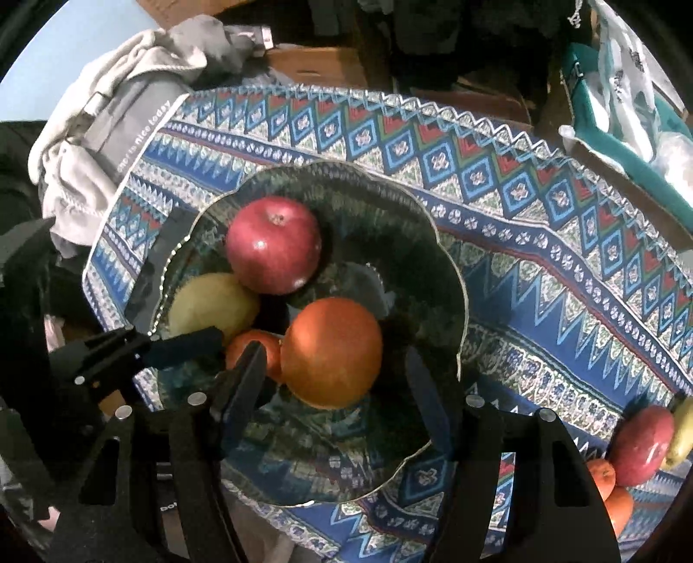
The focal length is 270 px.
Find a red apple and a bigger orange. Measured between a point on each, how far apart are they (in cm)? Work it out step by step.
Red apple: pixel (273, 237), depth ~ 16.5 cm
Bigger orange: pixel (333, 343), depth ~ 13.0 cm
Difference across the image ~ 7.0 cm
Depth difference = 16.5 - 13.0 = 3.5 cm
Straight-line distance = sqrt(difference across the image**2 + depth difference**2) = sqrt(7.0**2 + 3.5**2) = 7.8 cm
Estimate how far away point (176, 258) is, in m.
0.213
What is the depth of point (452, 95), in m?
0.479
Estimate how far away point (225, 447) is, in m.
0.066
